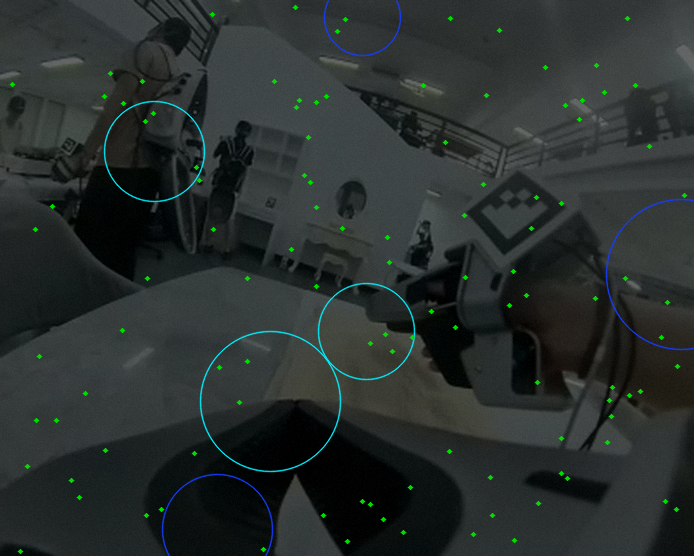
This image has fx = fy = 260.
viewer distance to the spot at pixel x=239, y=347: 0.29 meters
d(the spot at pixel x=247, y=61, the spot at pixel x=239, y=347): 4.98 meters
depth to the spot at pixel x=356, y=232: 4.00 meters
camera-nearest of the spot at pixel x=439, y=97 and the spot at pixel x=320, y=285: the spot at pixel x=320, y=285
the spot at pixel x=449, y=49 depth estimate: 5.33 meters
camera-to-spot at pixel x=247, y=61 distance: 3.33 meters
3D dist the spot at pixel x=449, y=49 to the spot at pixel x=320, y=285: 6.90 meters
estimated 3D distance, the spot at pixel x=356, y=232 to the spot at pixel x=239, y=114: 2.68 meters
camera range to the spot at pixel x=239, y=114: 3.50 meters
